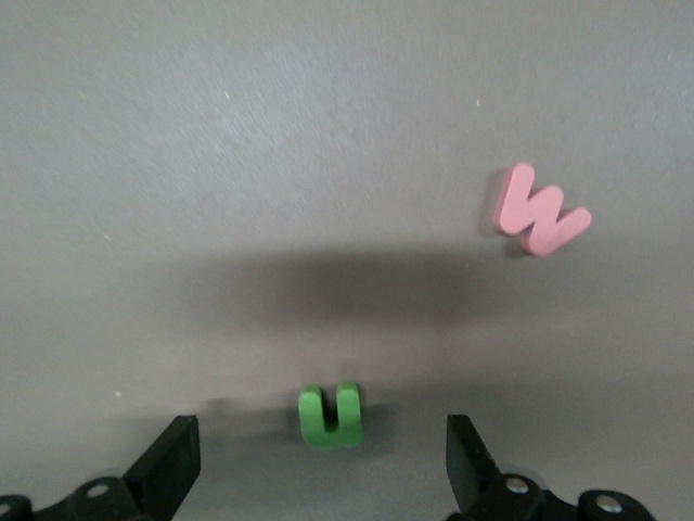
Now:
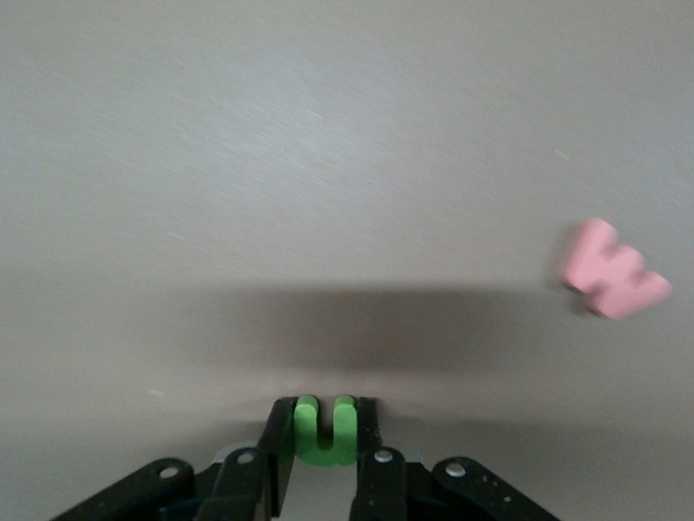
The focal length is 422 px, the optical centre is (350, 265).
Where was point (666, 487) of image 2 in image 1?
[609, 402]
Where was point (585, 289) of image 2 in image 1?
[515, 232]
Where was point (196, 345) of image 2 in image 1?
[148, 343]
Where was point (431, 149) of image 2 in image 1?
[348, 115]
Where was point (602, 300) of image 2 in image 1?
[532, 240]
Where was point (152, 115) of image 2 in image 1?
[57, 118]
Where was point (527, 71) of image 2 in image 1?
[431, 23]
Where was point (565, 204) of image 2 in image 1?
[486, 152]
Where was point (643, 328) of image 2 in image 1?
[574, 260]
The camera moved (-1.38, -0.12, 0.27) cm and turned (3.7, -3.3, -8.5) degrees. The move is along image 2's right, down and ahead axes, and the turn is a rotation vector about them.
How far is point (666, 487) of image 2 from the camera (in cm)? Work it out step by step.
Same point in image 1: (609, 402)
Lens distortion: small
With the camera's turn undone = (609, 402) rotated by (-3.7, 3.3, 8.5) degrees = (624, 480)
Disparity in x = 624 - 666 = -42 px
Pixels from centre = 624 - 350 = 274 px
Depth = (focal length · move right - pixels from centre · move ahead) / disparity = (422 · (-1.38) - 274 · 0.27) / (-42) = (-582.36 - 73.98) / (-42) = -656.34 / (-42) = 15.6 cm
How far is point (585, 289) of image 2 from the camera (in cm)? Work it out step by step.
Same point in image 1: (515, 232)
Lens distortion: small
With the camera's turn undone = (515, 232) rotated by (-3.7, 3.3, 8.5) degrees = (545, 286)
Disparity in x = 545 - 585 = -40 px
Pixels from centre = 545 - 350 = 195 px
Depth = (focal length · move right - pixels from centre · move ahead) / disparity = (422 · (-1.38) - 195 · 0.27) / (-40) = (-582.36 - 52.65) / (-40) = -635.01 / (-40) = 15.9 cm
